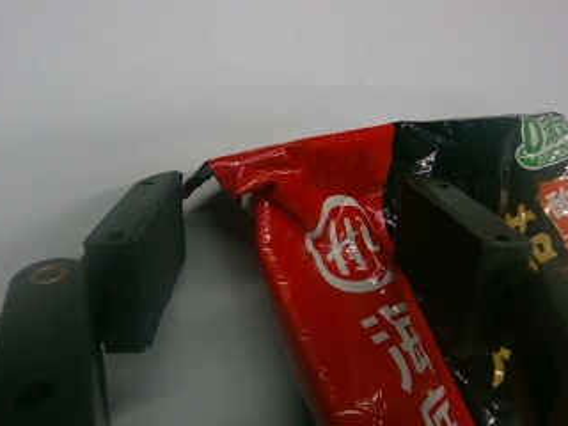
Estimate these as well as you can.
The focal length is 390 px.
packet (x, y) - (x=352, y=293)
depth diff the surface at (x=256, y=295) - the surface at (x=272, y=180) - 0.8 inches
